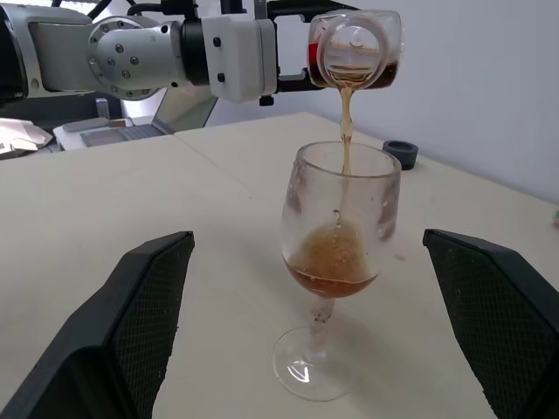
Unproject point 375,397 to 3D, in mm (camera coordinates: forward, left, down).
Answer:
(245, -71, 134)

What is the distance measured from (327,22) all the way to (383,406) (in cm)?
25.3

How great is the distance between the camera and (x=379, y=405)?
0.791 ft

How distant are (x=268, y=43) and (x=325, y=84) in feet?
0.139

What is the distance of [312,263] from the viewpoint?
202mm

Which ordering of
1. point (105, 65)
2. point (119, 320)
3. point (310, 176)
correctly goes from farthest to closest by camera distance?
point (105, 65)
point (310, 176)
point (119, 320)

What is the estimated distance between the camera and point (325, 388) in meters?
0.250

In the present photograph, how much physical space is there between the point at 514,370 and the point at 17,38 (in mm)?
303

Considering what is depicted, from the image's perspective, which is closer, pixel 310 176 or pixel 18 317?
pixel 310 176

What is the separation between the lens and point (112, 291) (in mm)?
66

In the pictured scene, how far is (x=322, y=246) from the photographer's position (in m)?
0.196

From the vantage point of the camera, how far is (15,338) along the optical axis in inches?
10.81

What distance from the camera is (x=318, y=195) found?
0.188 m

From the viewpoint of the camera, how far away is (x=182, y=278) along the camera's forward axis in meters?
0.093

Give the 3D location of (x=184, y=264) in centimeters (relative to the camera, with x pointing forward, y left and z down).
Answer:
(9.4, 2.5, 1.4)

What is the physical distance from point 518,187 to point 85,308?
26.87 inches

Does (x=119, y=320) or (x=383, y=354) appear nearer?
(x=119, y=320)

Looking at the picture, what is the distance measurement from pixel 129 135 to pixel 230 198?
756 millimetres

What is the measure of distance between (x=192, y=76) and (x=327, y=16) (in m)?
0.106

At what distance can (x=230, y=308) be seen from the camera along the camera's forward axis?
1.022 ft

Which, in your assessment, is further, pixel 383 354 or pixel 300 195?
pixel 383 354

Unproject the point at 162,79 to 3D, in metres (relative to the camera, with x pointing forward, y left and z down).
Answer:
(0.250, 0.082, -0.096)

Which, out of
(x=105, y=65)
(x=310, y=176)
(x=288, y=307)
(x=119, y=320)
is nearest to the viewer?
(x=119, y=320)
